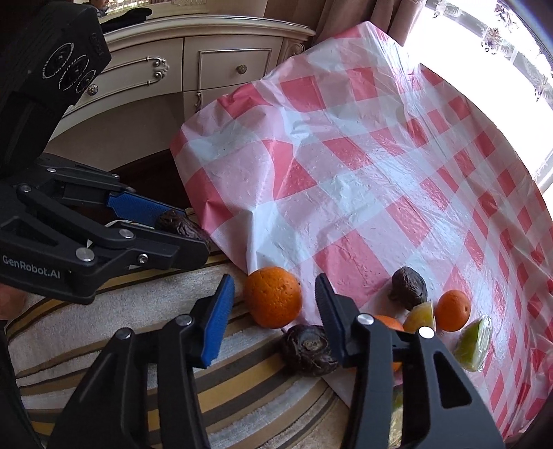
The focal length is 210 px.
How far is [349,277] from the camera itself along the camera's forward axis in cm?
15.9

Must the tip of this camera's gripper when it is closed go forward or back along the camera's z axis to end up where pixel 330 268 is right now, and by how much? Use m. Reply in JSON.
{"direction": "forward", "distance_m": 0.031}

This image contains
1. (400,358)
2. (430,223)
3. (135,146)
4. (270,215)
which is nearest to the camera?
(400,358)

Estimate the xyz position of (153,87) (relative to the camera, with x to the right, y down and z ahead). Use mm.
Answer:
(-292, -334, 365)

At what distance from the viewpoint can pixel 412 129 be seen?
32.3cm

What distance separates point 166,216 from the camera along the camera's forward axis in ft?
0.404

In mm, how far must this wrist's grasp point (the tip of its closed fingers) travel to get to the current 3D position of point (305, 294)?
27

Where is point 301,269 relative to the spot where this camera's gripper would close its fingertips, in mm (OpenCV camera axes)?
(18, -6, 25)

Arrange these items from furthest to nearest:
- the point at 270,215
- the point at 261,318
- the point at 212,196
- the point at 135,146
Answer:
1. the point at 135,146
2. the point at 270,215
3. the point at 212,196
4. the point at 261,318

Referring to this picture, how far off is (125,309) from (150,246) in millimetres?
52

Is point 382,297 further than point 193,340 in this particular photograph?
Yes

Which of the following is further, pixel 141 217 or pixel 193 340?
pixel 141 217

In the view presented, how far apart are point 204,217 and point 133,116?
3.040 ft

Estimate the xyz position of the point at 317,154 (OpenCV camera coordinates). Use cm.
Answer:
(4.8, -8.4, 23.3)

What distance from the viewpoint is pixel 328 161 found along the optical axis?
9.03 inches

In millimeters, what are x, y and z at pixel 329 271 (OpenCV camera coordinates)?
(41, 34, 159)

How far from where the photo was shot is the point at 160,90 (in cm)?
38.1

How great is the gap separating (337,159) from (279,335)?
7.85 inches

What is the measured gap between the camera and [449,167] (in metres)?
0.324

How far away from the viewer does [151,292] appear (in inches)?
4.37

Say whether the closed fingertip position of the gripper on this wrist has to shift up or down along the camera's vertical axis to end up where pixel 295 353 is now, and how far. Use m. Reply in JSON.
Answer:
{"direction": "down", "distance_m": 0.035}

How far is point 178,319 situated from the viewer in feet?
0.241

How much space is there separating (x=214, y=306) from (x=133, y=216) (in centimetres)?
8.9

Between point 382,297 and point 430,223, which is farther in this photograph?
point 430,223

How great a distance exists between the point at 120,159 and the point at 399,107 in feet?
3.700

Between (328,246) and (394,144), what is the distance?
255mm

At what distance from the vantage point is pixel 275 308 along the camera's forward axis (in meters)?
0.113
